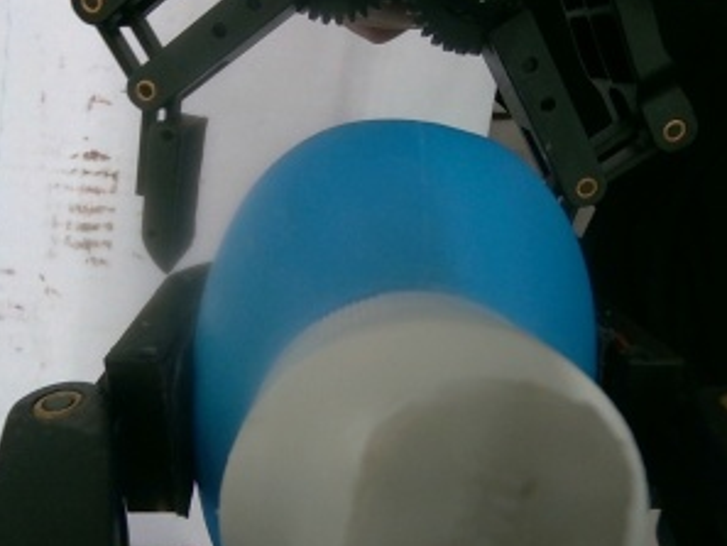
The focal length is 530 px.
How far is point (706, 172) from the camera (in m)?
0.37
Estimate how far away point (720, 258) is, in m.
0.36
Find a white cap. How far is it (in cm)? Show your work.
Pixel: (434, 441)
Endpoints: (246, 426), (622, 426)
Size in pixels = 622 - 246 = 376 px
Actual size: about 3.8 cm
Distance = focal length * actual size / size in pixels = 530 * 3.8 / 376 = 5.4 cm
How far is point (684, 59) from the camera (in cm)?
39.7
